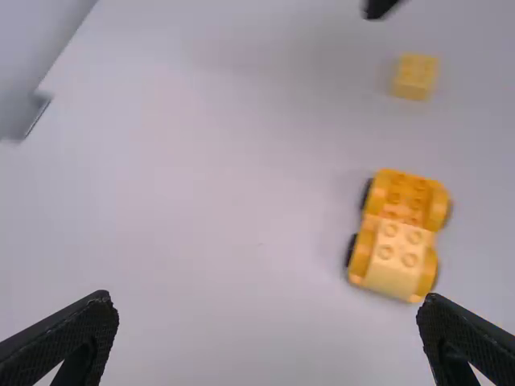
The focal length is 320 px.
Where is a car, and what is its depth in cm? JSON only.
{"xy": [390, 259], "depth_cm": 20.8}
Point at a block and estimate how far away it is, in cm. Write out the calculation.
Pixel: (417, 70)
Endpoints: (410, 99), (421, 54)
Size in pixels = sqrt((421 - 410)**2 + (99 - 54)**2) = 46 px
Physical size ~ 4.0 cm
Depth = focal length * physical size / size in pixels = 320 * 4.0 / 46 = 27.8 cm
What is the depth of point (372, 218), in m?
0.23
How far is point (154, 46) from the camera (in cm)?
36.7
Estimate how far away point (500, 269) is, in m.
0.23
